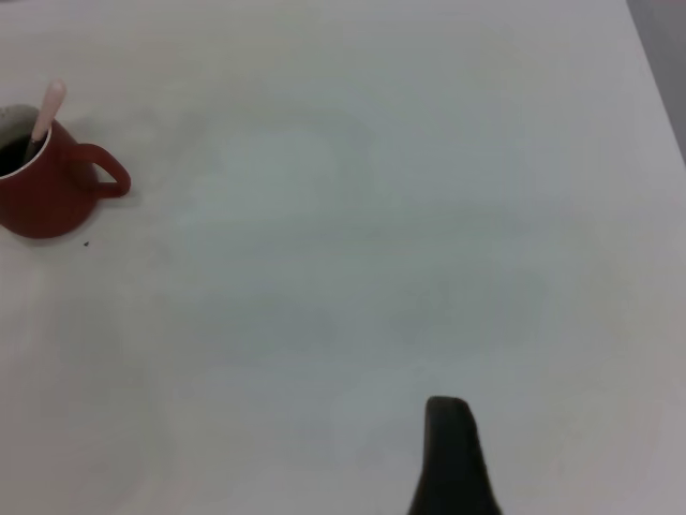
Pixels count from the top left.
Q: Find the distance between the spot at pixel column 630, row 407 and the camera. A rough figure will do.
A: 0.47 metres
Q: How far away from the viewer does the spot at pixel column 341, row 230 sit? A rough figure will do.
A: 0.56 metres
Q: How far away from the viewer does the spot at pixel column 53, row 459 sit? A rough figure will do.
A: 0.48 metres
Q: For the spot at pixel column 406, row 424 and the spot at pixel column 386, row 239, which is farther from the camera?
A: the spot at pixel column 386, row 239
Q: Find the distance between the spot at pixel column 236, row 158 and the camera. A rough figure will do.
A: 0.61 metres
Q: Range to the spot at pixel column 33, row 279? A rough figure will do.
A: 0.56 metres
Q: Straight-line distance, the spot at pixel column 341, row 230 to the spot at pixel column 53, row 459? A rough figure will do.
A: 0.28 metres
